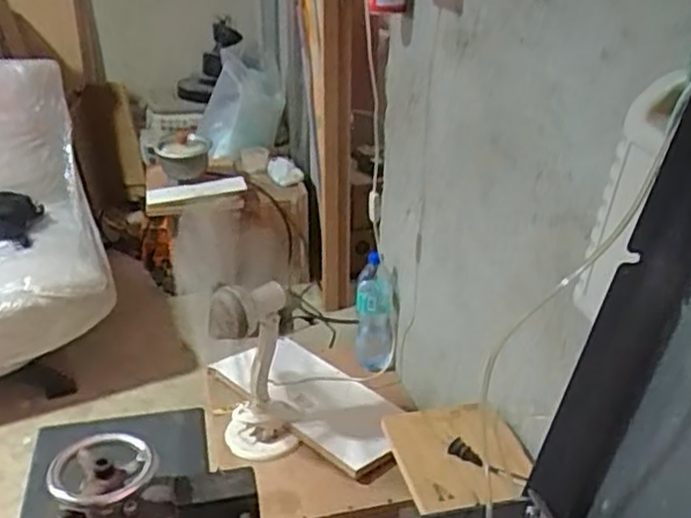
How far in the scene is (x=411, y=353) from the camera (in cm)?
145.3

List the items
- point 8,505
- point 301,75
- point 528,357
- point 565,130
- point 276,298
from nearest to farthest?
point 565,130
point 528,357
point 276,298
point 8,505
point 301,75

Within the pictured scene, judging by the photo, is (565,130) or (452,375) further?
(452,375)

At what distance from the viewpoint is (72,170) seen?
7.813 feet

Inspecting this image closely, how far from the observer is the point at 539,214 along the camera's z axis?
0.939m

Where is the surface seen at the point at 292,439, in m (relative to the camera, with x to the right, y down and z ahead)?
(-0.100, 0.345, 1.407)

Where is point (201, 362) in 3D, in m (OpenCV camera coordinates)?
(-0.440, 0.317, 2.256)

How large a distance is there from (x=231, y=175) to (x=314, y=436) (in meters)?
1.362

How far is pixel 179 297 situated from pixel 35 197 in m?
0.594

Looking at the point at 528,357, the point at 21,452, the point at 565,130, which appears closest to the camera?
the point at 565,130

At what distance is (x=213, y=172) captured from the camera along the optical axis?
262.0 centimetres

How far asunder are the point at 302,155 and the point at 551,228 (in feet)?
6.162

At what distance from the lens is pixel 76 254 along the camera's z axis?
2100 mm

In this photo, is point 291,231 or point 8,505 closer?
point 8,505

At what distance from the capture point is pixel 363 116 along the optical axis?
2.566 m

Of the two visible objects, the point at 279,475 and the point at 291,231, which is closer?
the point at 279,475

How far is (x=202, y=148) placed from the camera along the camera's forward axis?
2.555 meters

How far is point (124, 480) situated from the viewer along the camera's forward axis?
521 mm

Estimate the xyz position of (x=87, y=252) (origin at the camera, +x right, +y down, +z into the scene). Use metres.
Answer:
(-0.745, -0.018, 2.127)

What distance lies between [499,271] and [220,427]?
0.681 metres

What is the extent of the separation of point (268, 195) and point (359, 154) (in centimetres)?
50.2

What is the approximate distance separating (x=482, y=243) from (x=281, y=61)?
172.4 centimetres

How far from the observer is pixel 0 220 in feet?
7.085
